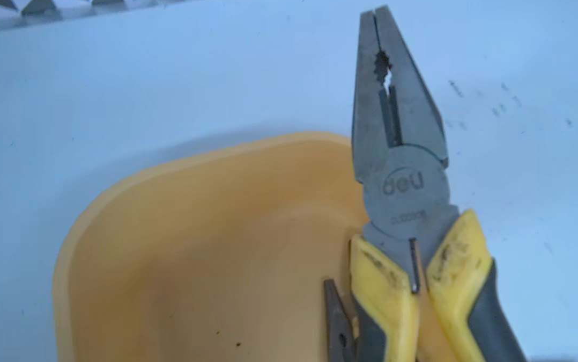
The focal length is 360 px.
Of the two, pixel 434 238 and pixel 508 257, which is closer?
pixel 434 238

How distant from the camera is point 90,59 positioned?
356 mm

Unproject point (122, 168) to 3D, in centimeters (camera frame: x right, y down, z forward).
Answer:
(-12.0, -0.7, 29.5)

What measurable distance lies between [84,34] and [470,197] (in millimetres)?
369

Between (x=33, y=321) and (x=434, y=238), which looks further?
(x=33, y=321)

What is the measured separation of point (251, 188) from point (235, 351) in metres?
0.096

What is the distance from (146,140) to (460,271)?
10.88 inches

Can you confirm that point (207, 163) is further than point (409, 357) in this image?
Yes

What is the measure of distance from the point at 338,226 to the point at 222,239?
0.267 feet

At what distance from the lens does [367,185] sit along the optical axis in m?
0.107

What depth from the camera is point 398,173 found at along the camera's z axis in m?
0.103

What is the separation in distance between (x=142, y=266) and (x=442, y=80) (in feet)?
1.012

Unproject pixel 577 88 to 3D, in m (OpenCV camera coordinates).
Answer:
(0.322, -0.098, 0.359)

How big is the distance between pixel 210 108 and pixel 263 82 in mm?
55

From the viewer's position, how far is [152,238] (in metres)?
0.240

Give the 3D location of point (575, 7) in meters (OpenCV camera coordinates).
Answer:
(0.385, -0.221, 0.438)

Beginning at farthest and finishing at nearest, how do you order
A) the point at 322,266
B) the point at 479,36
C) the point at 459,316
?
the point at 479,36 → the point at 322,266 → the point at 459,316

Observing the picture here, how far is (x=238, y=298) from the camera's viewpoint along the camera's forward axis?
24.1 cm

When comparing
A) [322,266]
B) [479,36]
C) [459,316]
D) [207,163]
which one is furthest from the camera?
[479,36]

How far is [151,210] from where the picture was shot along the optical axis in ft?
0.734

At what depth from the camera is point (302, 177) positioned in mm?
256

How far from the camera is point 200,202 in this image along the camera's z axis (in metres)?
0.238

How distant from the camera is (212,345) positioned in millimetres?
229
